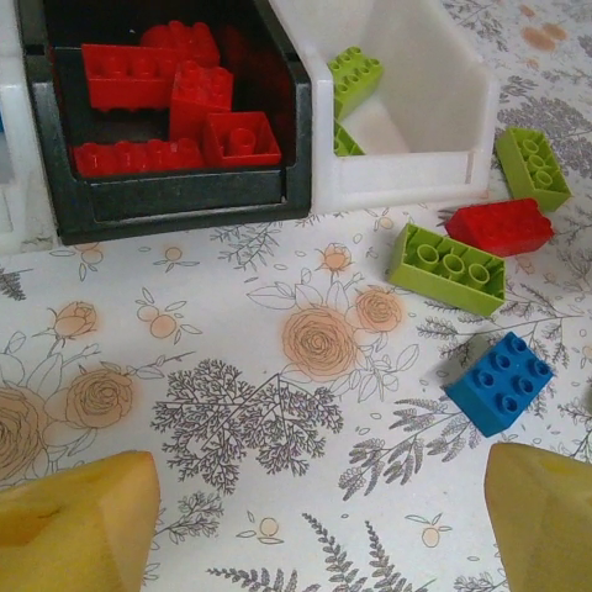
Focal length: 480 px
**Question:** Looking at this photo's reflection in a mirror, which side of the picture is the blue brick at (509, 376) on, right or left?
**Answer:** left

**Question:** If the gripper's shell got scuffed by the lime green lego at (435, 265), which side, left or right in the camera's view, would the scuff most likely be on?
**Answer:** right

